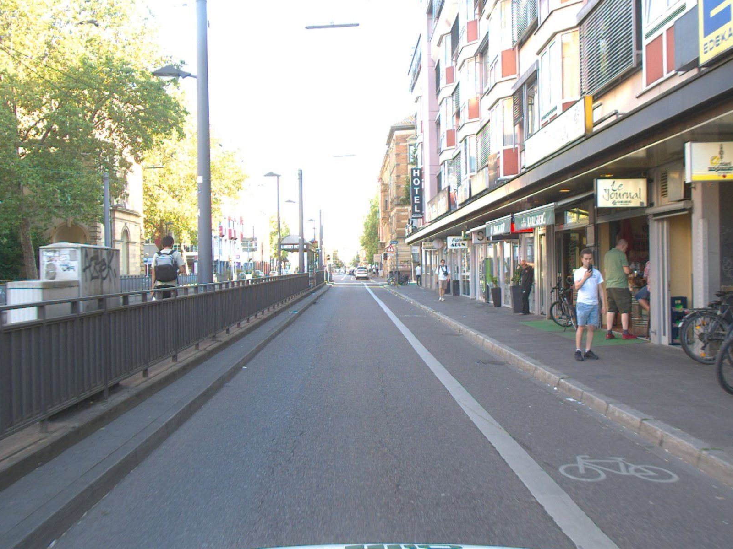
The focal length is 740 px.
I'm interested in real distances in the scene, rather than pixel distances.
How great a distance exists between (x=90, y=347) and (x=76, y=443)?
117cm

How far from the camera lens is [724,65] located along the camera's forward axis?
830 cm

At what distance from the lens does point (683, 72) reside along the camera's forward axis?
10.7 metres

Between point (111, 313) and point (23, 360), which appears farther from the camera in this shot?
point (111, 313)

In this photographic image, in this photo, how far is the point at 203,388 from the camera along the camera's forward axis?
8.55 metres

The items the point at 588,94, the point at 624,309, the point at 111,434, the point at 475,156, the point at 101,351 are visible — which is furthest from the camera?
the point at 475,156

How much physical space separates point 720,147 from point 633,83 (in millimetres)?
4595

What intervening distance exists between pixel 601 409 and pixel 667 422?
137 centimetres

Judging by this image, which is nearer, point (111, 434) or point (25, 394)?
point (25, 394)

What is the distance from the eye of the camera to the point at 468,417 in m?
7.71

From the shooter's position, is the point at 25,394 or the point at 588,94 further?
the point at 588,94

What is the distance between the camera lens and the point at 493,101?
24.8 m

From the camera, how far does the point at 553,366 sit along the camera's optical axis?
1069 cm

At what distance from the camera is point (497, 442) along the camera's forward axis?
656 centimetres

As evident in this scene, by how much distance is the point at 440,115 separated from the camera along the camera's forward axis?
38.9m

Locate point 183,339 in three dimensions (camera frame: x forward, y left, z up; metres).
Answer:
(10.27, 2.54, -0.86)

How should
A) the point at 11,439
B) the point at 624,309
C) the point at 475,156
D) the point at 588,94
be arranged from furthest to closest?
the point at 475,156, the point at 588,94, the point at 624,309, the point at 11,439

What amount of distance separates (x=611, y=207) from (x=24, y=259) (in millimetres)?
50038

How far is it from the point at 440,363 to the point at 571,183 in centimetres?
684

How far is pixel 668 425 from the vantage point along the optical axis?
6.87 meters

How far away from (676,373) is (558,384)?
1491mm

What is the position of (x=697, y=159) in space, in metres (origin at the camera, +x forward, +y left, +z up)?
(9.69, -4.33, 1.43)

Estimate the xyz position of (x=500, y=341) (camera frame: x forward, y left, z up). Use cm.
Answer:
(1446, -263, -124)
